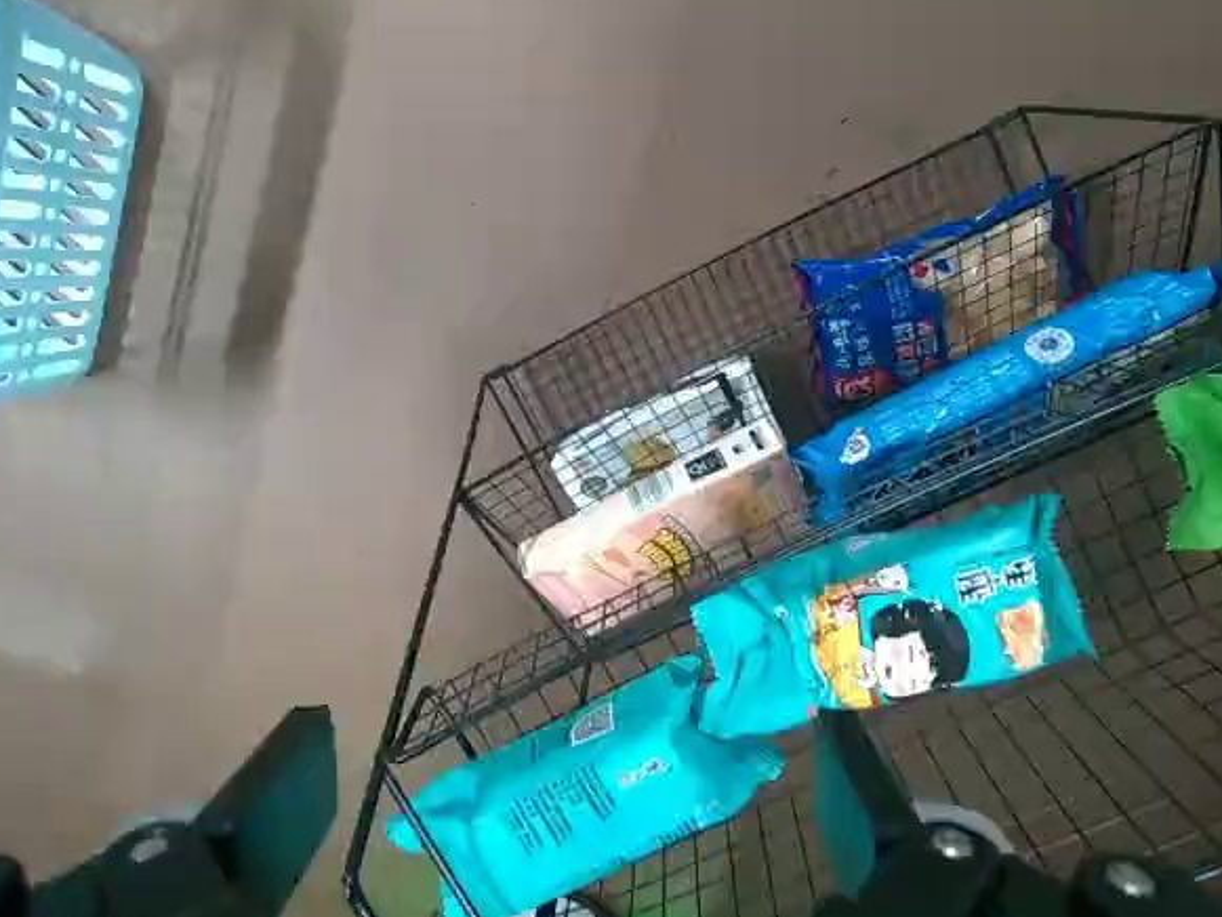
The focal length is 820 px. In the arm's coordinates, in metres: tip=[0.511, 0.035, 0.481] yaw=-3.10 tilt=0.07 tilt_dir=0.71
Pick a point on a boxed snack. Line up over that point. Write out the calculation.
Boxed snack: at (657, 491)
Spot straight below the gripper: (647, 413)
Error right in the image ≈ 0.009 m
Error up in the image ≈ -0.021 m
Image right, in the arm's axes = (cos(yaw), sin(yaw)) = (cos(-3.10), sin(-3.10)) = (-0.999, -0.042)
Image up, in the arm's axes = (-sin(yaw), cos(yaw)) = (0.042, -0.999)
Move = error right * image right + error up * image up = 0.009 * (-0.999, -0.042) + (-0.021) * (0.042, -0.999) = (-0.010, 0.021) m
New position = tip + move = (0.511, 0.035) + (-0.010, 0.021) = (0.501, 0.056) m
Length of the move = sqrt((-0.010)^2 + 0.021^2) = 0.023 m
Lined up to begin with (within 0.02 m)? 0.023 >= 0.02, so no
